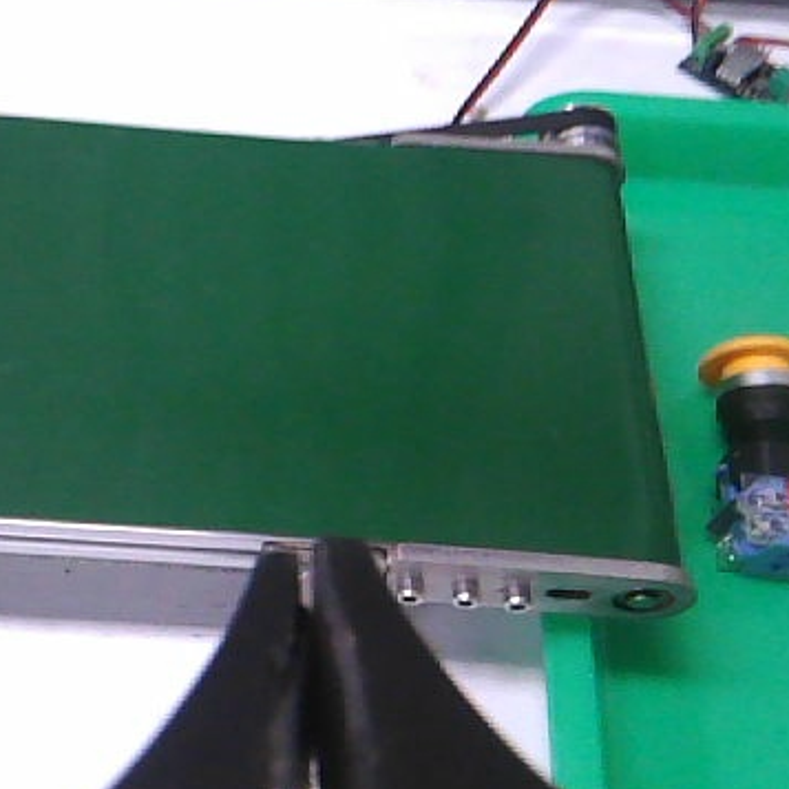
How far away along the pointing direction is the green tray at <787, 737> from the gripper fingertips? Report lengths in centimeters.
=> 15.9 cm along the approach axis.
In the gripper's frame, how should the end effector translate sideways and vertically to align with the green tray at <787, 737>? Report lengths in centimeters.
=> It's 14.0 cm right and 15.3 cm down.
